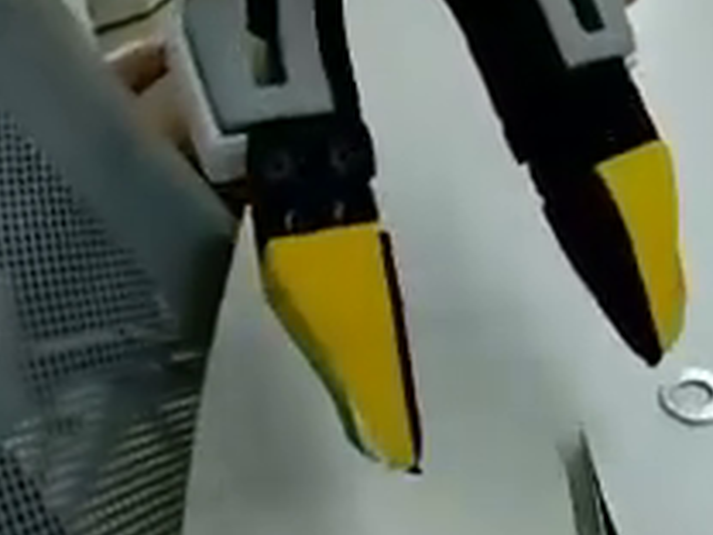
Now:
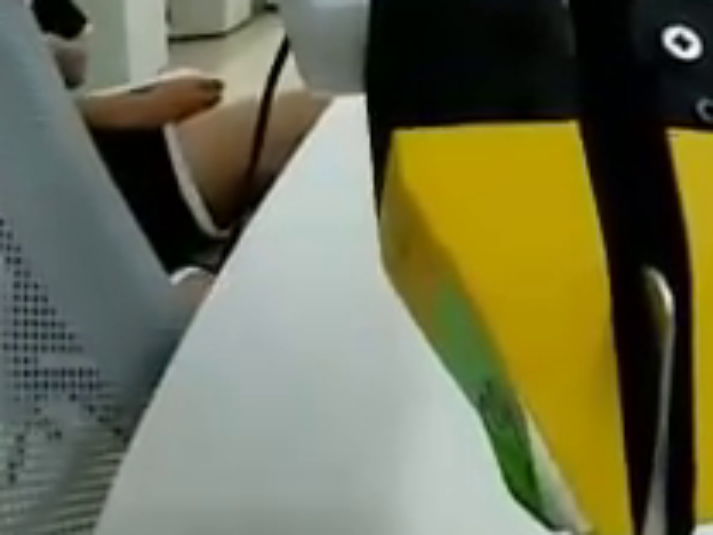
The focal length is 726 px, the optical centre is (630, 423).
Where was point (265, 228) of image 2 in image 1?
hidden
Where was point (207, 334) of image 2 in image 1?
hidden
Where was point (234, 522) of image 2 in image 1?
hidden
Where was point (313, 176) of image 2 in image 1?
hidden
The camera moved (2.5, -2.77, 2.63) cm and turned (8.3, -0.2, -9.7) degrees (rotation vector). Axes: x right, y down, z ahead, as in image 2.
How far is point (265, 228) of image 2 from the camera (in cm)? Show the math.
Same point in image 1: hidden, so can't triangulate
Depth by eye ≈ 29.3 cm
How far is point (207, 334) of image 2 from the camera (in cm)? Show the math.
Same point in image 1: hidden, so can't triangulate
Depth by eye ≈ 23.3 cm
